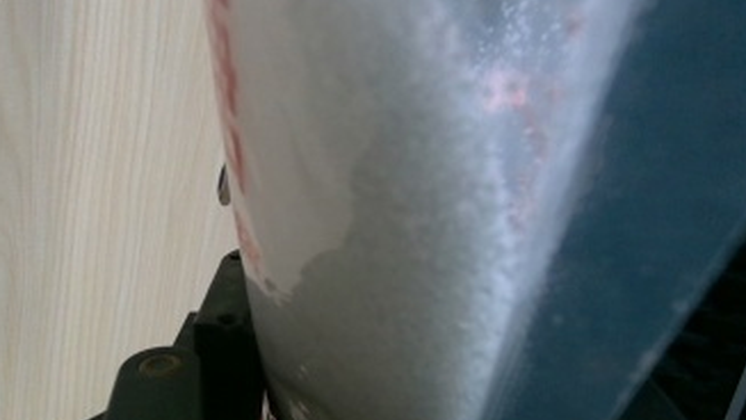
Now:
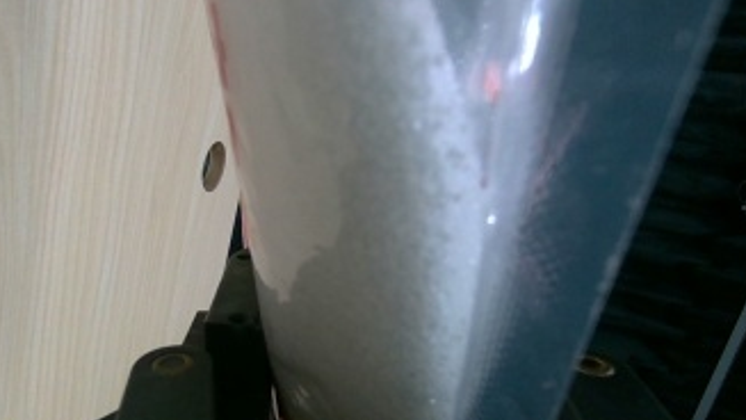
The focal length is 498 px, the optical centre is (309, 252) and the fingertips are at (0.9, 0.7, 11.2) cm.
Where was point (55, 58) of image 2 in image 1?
[73, 68]
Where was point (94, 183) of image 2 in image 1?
[112, 197]
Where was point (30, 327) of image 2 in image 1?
[49, 346]
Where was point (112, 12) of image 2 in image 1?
[128, 22]
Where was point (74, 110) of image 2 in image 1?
[91, 121]
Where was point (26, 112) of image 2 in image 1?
[43, 123]
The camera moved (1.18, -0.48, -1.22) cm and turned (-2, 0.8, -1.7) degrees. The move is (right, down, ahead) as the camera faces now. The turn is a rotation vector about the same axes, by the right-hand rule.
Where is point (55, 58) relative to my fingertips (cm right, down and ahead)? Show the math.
In image 1: (73, 68)
Lens distortion: small
Corrected for the turn = (73, 68) rotated by (2, -0.8, 1.7) degrees = (67, 39)
Shift in y = 39 - 58 = -19 px
Pixels from centre = 39 - 252 = -213 px
Depth = (focal length * move down - pixels from centre * move ahead) / shift = (498 * (-0.48) - (-213) * (-1.22)) / (-19) = (-239.04 - 259.86) / (-19) = -498.9 / (-19) = 26.3 cm
Right of the camera ~ -13.5 cm
Down from the camera ~ -10.4 cm
Offset = (right, down, depth) - fingertips = (-13.5, -10.4, 26.3) - (0.9, 0.7, 11.2) = (-14.4, -11.1, 15.1) cm
Would the fingertips close on that exact spot? no
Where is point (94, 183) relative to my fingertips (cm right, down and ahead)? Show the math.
In image 1: (112, 197)
Lens distortion: small
Corrected for the turn = (112, 197) rotated by (2, -0.8, 1.7) degrees = (105, 173)
Shift in x = 105 - 94 = 11 px
Pixels from centre = 105 - 309 = -204 px
Depth = (focal length * move right - pixels from centre * move ahead) / shift = (498 * 1.18 - (-204) * (-1.22)) / 11 = (587.64 - 248.88) / 11 = 338.76 / 11 = 30.8 cm
Right of the camera = (x - centre x) * depth / focal length = (94 - 309) * 30.8 / 498 = -13.3 cm
Down from the camera = (y - centre y) * depth / focal length = (183 - 252) * 30.8 / 498 = -4.3 cm
Offset = (right, down, depth) - fingertips = (-13.3, -4.3, 30.8) - (0.9, 0.7, 11.2) = (-14.2, -5.0, 19.6) cm
Would the fingertips close on that exact spot? no
